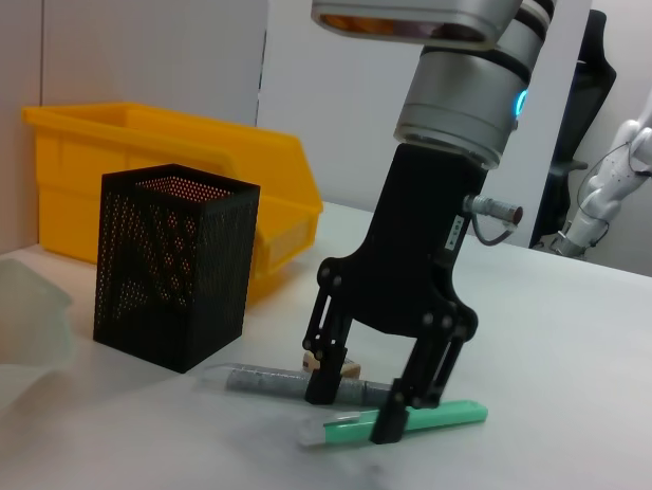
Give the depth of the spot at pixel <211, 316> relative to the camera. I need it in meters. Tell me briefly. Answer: Approximately 0.408 m.
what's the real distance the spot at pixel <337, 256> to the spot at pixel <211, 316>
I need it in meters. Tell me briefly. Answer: Around 0.272 m, point to point.
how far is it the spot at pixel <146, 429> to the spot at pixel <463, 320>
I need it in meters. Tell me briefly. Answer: ~0.173 m
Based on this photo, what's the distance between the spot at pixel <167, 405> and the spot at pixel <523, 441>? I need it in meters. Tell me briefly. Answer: 0.207 m
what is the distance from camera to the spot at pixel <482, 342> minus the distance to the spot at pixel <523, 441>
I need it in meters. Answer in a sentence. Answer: The spot at pixel <482, 342> is 0.127 m farther back.
